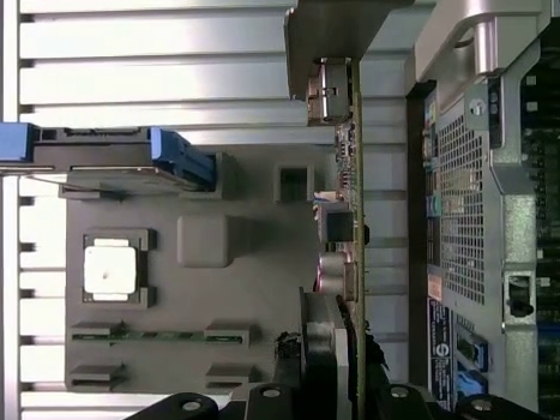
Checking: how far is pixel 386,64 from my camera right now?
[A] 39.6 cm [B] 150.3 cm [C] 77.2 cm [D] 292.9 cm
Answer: A
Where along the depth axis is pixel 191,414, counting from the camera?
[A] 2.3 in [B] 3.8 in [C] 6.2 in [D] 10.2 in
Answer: B
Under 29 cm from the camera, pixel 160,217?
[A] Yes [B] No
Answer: B
